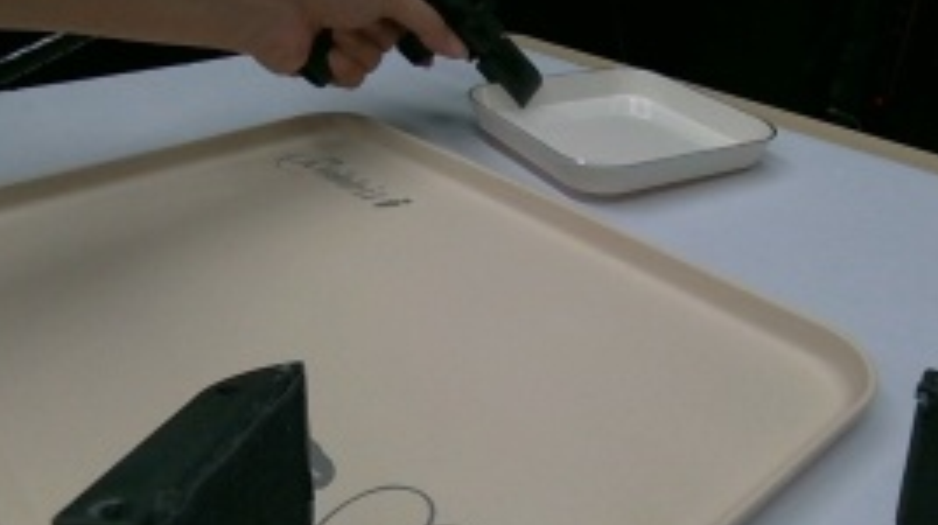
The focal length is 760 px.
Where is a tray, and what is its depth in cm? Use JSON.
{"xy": [617, 127], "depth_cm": 50.0}
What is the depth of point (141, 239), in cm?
35.9
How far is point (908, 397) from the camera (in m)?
0.28
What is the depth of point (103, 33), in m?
0.35
